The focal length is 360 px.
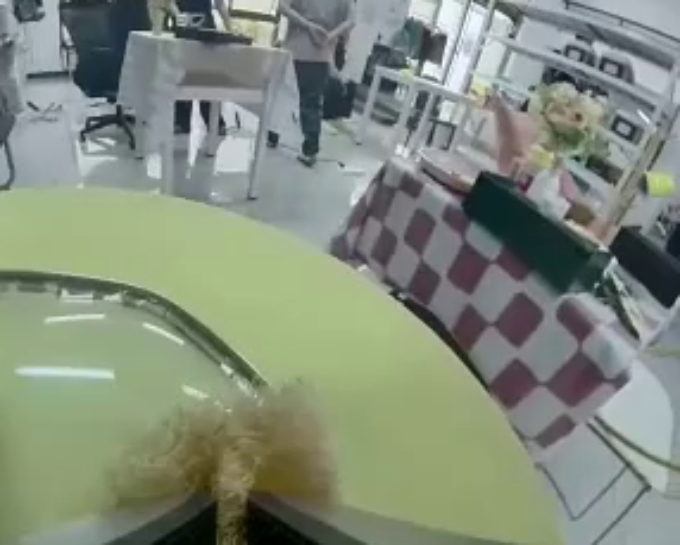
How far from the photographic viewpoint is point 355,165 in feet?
10.017

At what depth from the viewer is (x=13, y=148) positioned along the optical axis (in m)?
1.819

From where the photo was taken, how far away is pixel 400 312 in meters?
0.277

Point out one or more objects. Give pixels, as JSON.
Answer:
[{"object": "straw-coloured fibre scrubber", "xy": [229, 450]}]

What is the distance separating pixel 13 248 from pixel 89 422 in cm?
16.3

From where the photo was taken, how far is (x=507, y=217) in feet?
2.157

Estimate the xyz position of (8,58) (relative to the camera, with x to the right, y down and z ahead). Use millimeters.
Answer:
(-2630, -2009, 2033)

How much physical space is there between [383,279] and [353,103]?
368.9 centimetres

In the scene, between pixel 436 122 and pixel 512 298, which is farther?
pixel 436 122

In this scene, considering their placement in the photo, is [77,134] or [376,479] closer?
[376,479]

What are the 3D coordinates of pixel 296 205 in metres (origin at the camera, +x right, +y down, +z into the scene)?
(-0.246, -0.392, 2.113)

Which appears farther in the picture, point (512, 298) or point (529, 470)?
point (512, 298)

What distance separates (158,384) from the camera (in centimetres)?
15.3

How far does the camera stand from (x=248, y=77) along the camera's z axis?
1575mm

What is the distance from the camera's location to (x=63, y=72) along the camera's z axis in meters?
3.948

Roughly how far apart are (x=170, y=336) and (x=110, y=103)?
3.146 m

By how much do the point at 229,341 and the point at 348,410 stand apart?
7.7cm

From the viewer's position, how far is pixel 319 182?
99.10 inches
